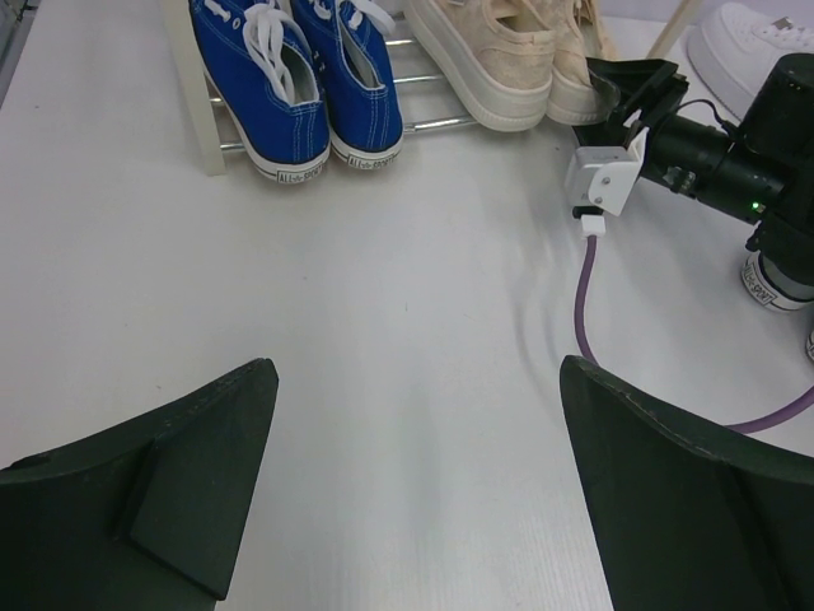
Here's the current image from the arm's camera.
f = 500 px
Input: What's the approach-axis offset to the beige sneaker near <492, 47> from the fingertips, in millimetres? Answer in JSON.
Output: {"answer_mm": 369}
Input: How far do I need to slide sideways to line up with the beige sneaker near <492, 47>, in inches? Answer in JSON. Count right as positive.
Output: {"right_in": 2.5}
